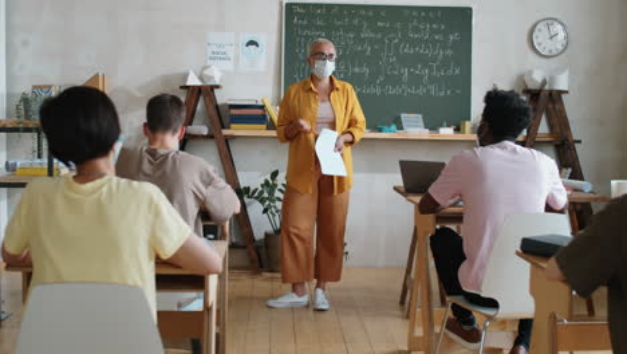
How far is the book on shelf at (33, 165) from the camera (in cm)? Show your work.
Edge pixels: (5, 167), (61, 166)
Actual span: about 29.4 cm
Apparent span = sqrt((61 - 5)^2 + (167 - 166)^2) = 56 px
Focal length: about 720 px
Depth = focal length * actual span / apparent span = 720 * 29.4 / 56 = 378.0 cm
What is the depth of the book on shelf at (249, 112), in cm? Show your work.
Edge pixels: (228, 111), (265, 111)
Actual span: about 26.1 cm
Apparent span = 265 - 228 = 37 px
Depth = focal length * actual span / apparent span = 720 * 26.1 / 37 = 507.9 cm
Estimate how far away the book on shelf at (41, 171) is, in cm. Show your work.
Edge pixels: (15, 171), (69, 171)
Actual span: about 28.3 cm
Apparent span = 69 - 15 = 54 px
Depth = focal length * actual span / apparent span = 720 * 28.3 / 54 = 377.3 cm
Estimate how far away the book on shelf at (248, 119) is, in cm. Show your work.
Edge pixels: (228, 119), (267, 119)
Actual span: about 27.9 cm
Apparent span = 267 - 228 = 39 px
Depth = focal length * actual span / apparent span = 720 * 27.9 / 39 = 515.1 cm
